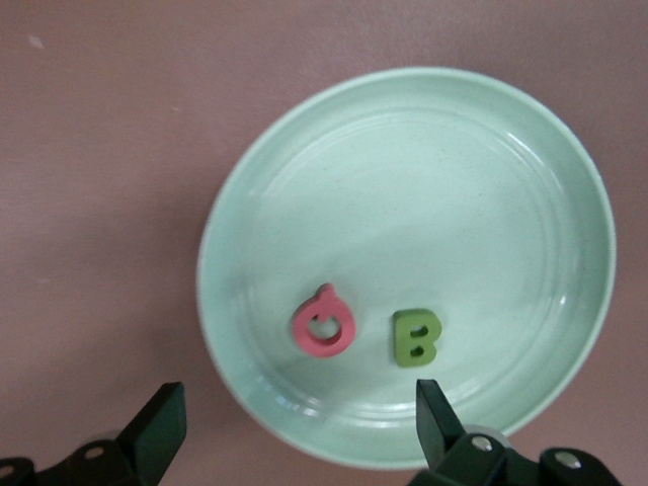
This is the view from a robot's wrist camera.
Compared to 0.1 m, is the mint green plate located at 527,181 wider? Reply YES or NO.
YES
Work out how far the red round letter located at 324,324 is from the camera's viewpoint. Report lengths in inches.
It's 8.1 in away.
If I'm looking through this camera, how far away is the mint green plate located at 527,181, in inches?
Maybe 7.6 in.
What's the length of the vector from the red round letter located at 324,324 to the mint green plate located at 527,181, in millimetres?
Straight line: 125 mm.
